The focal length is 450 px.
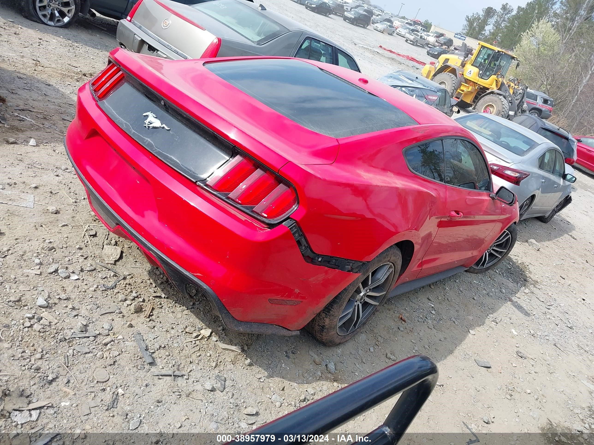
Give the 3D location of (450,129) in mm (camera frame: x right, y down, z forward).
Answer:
(1167, -707, 3398)

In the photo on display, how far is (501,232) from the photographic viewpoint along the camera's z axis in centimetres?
486

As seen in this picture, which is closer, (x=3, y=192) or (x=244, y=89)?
(x=244, y=89)

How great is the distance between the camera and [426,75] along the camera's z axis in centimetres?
1941

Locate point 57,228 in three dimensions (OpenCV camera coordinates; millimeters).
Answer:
(-1679, 40, 3137)

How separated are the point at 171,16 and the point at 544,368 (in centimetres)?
600

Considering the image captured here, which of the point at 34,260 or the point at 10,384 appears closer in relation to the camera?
the point at 10,384

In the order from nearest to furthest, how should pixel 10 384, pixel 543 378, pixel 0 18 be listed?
pixel 10 384 < pixel 543 378 < pixel 0 18

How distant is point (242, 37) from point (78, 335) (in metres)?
4.99

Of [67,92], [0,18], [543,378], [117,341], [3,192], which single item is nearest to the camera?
[117,341]

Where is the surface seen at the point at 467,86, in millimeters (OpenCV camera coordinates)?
(6879, -5488, 17984)

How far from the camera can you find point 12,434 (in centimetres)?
187

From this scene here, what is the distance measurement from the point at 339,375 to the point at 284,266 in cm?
112

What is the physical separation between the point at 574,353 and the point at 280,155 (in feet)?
13.8

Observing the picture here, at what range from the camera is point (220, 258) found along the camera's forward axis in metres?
2.18

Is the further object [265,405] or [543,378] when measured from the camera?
[543,378]

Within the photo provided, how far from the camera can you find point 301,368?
2832 millimetres

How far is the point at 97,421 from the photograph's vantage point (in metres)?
2.05

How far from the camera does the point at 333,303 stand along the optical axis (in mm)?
2729

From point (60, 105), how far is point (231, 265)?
404 cm

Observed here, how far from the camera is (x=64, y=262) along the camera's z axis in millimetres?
2865

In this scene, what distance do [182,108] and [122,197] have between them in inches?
23.0

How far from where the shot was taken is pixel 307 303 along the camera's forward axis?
2.48 metres
